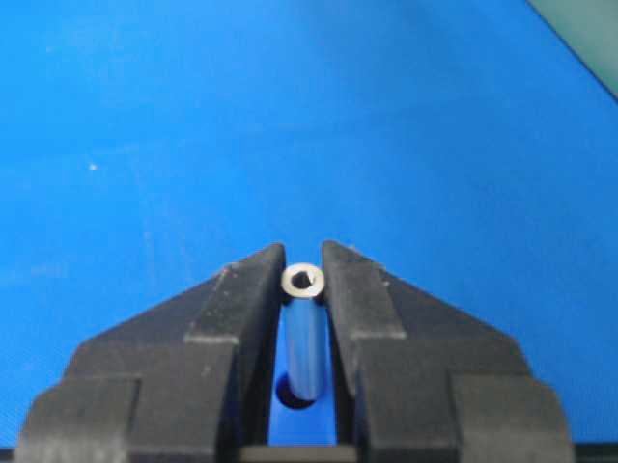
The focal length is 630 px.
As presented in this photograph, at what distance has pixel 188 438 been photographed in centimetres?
7.9

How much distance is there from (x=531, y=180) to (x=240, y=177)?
0.13 m

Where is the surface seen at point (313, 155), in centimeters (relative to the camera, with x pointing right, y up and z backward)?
(0.4, 4.0, -29.4)

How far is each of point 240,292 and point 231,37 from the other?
0.26 meters

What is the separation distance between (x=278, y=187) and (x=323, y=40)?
10.7 centimetres

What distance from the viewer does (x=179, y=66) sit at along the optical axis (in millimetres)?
330

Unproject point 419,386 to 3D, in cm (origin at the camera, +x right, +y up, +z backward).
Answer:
(1.5, -1.9, -8.2)

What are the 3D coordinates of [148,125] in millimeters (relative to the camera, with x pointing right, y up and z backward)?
(-76, 55, -303)

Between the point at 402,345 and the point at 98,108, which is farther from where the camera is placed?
the point at 98,108

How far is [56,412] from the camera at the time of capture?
0.08 m

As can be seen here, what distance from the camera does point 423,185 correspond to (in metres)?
0.28

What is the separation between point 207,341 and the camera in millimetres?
97

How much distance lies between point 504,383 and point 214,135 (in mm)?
241

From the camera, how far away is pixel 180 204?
0.27 metres

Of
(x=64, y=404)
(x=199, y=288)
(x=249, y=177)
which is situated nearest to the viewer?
(x=64, y=404)

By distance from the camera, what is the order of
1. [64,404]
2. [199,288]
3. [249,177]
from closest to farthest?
[64,404]
[199,288]
[249,177]

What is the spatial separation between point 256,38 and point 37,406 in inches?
11.65

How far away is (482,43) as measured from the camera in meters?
0.34

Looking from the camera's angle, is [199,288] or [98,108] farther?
[98,108]

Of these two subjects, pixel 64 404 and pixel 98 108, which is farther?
pixel 98 108

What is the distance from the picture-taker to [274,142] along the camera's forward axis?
29.9cm

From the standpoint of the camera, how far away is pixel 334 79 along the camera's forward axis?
326 mm

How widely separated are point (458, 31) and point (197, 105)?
0.15m
